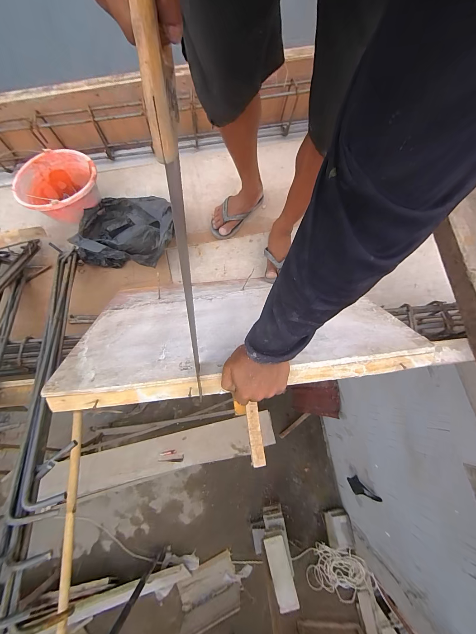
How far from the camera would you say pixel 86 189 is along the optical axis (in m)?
0.79

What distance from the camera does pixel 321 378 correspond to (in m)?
0.47

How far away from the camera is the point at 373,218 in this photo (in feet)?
0.57

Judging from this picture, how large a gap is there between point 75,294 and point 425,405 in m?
1.84

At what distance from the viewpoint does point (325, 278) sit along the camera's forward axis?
0.751 feet

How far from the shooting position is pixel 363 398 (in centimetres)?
223.2

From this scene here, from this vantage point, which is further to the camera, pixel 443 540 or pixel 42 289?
pixel 443 540

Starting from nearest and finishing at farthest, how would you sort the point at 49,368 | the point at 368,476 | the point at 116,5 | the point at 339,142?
the point at 339,142, the point at 116,5, the point at 49,368, the point at 368,476

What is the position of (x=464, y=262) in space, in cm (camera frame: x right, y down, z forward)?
(47.4, -11.4, 53.5)

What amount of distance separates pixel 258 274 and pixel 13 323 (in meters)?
0.69

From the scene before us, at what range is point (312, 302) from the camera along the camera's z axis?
25.9 cm

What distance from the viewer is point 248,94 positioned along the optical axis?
550 mm

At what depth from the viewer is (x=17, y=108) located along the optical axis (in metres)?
0.84

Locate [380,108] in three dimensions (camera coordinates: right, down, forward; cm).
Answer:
(7.7, -11.3, 13.8)

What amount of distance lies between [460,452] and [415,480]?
0.49 metres

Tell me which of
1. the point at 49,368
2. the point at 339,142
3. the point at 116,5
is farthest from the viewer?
the point at 49,368

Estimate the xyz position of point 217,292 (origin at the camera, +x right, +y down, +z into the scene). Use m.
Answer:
(-0.060, -0.072, 0.742)

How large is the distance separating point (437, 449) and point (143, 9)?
77.48 inches

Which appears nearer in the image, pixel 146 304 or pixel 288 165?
pixel 146 304

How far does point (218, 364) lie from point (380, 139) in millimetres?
387

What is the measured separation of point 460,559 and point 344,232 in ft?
6.88

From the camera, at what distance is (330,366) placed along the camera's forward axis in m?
0.46

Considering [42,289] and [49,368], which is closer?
[49,368]
